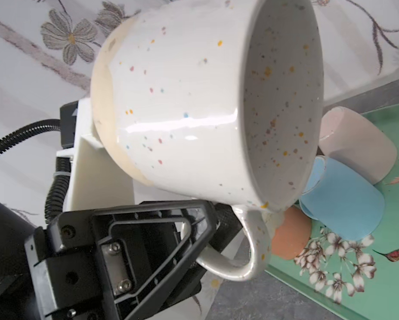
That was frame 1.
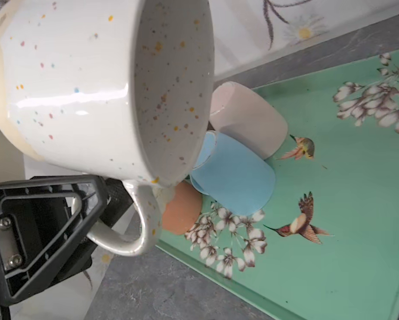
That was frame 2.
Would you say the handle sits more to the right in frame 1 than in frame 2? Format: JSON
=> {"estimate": "yes"}
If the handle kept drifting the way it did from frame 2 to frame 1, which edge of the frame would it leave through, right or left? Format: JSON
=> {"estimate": "right"}
